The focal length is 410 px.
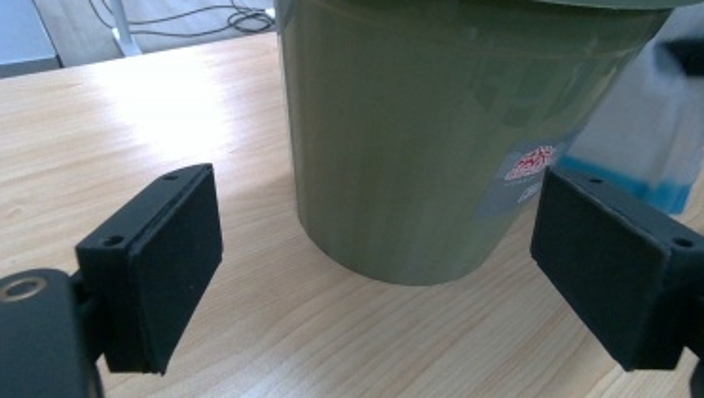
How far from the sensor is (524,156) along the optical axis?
19.5 cm

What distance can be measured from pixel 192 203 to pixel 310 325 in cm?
17.6

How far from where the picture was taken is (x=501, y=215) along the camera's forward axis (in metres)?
0.235

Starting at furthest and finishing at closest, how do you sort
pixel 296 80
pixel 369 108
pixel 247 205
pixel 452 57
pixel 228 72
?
1. pixel 228 72
2. pixel 247 205
3. pixel 296 80
4. pixel 369 108
5. pixel 452 57

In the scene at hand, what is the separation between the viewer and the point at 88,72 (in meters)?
0.422

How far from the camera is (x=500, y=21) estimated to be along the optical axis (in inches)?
5.46

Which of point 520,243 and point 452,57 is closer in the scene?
point 452,57

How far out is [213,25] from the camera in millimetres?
2001

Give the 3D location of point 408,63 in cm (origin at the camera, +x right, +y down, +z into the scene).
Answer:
(2.2, -5.2, 15.8)

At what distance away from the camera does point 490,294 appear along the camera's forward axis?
0.904ft

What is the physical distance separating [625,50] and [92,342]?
0.195 meters

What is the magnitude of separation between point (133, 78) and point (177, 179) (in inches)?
15.68

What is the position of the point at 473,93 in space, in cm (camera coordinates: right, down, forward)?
(4.8, -4.2, 16.3)

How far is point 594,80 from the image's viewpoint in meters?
0.170

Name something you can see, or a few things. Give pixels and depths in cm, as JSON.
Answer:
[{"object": "small label", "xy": [532, 163], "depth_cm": 20.3}]

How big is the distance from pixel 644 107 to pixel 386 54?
20.1 centimetres

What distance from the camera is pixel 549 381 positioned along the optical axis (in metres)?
0.236

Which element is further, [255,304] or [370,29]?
[255,304]
